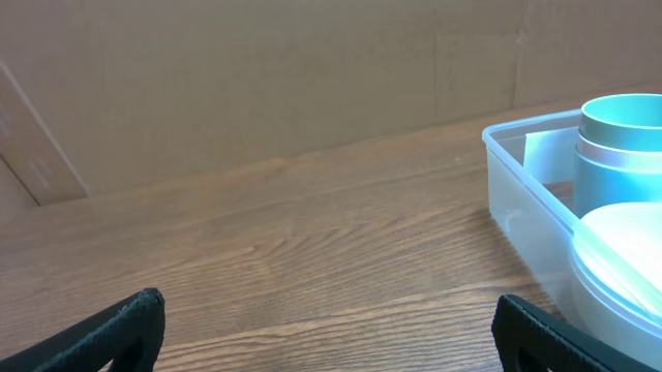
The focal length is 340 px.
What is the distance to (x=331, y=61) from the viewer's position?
1.786 ft

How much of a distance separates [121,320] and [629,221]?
12.45 inches

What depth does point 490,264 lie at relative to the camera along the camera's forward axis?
31.5 cm

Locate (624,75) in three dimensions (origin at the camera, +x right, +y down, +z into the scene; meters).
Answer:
(0.534, -0.203, 0.608)

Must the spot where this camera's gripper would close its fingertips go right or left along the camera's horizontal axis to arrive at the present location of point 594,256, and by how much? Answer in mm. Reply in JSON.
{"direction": "right", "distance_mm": 159}

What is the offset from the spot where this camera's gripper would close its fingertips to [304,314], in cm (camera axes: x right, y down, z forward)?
(-2.4, 8.2, 20.9)

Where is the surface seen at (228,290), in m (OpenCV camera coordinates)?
(-0.108, 0.108, 0.347)

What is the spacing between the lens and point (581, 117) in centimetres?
28.0

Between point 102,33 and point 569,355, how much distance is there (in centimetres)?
62.9

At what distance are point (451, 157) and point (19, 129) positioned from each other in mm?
696

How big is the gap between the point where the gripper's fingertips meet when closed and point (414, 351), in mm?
195

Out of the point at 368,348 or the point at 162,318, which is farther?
the point at 368,348

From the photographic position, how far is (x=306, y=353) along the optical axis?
0.270 meters

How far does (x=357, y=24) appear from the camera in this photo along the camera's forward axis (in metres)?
0.520

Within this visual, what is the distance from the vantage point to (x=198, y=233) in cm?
45.1

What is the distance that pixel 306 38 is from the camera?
523 millimetres

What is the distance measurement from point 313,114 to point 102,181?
1.322 feet

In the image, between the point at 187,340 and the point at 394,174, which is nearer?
the point at 187,340

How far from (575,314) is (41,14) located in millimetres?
716

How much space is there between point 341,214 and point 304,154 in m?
0.216

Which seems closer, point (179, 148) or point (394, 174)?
point (394, 174)

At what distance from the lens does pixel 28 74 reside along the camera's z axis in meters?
0.507

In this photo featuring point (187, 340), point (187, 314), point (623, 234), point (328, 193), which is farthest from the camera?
point (328, 193)

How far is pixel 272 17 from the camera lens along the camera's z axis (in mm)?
503

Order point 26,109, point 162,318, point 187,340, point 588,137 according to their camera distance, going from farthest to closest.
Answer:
1. point 26,109
2. point 187,340
3. point 588,137
4. point 162,318

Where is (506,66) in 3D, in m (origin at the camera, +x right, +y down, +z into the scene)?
(0.301, -0.209, 0.578)

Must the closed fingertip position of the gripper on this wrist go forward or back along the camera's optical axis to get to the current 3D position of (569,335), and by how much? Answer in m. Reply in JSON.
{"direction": "back", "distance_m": 0.026}
